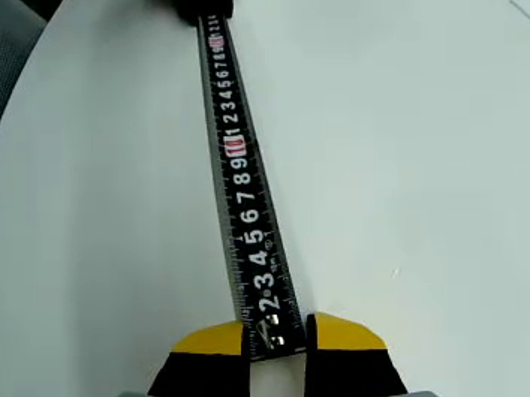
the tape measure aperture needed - 25 mm
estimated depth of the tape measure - 124 mm
